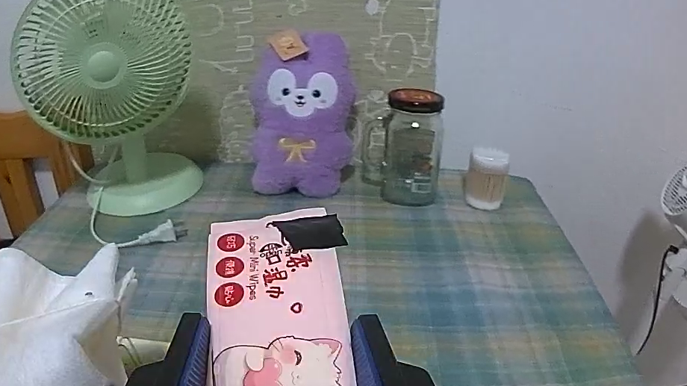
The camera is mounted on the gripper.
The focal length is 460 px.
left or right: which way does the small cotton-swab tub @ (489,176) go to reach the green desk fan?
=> left
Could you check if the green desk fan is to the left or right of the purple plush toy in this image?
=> left
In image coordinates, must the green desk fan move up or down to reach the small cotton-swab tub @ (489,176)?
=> down
